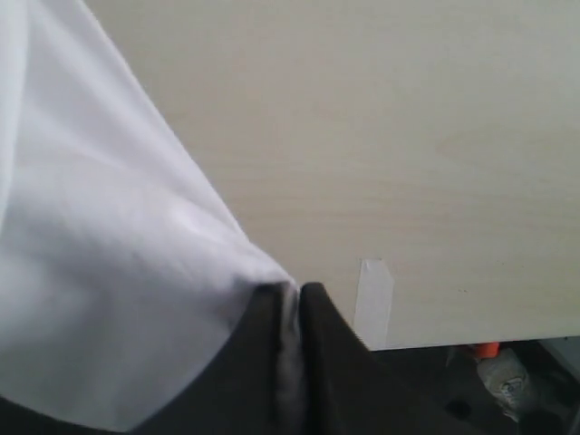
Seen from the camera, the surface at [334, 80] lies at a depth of 19.7 cm.
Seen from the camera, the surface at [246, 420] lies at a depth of 6.2 cm.
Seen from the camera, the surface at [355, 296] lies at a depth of 23.7 cm.
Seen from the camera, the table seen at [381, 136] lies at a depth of 21.1 cm.
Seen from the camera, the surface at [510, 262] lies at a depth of 25.0 cm.
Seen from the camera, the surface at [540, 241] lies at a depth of 25.0 cm.
